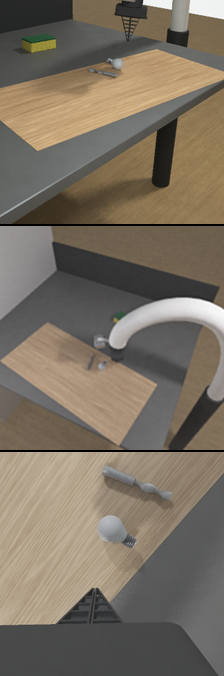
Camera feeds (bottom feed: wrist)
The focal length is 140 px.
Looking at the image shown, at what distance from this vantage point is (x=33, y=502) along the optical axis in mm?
186

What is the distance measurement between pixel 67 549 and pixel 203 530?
0.664 ft

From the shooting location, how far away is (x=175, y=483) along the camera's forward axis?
0.199 metres

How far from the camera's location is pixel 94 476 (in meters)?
0.187

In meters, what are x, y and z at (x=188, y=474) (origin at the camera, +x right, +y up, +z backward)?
(0.102, 0.120, -0.198)

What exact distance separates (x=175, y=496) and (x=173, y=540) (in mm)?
61

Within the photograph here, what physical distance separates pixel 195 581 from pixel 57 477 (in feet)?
0.841

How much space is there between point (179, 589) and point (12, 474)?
0.288 m

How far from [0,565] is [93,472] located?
0.182 metres

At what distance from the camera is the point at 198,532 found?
0.221m

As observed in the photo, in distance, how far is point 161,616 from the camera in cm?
25.2

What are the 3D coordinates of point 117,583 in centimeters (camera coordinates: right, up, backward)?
(0.9, -3.1, -22.8)

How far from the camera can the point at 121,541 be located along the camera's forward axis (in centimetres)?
18.8

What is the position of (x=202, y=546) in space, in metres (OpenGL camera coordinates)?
(0.139, 0.026, -0.227)

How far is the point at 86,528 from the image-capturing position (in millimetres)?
202

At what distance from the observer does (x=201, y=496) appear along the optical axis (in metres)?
0.207

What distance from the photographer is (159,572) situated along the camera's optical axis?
231 millimetres
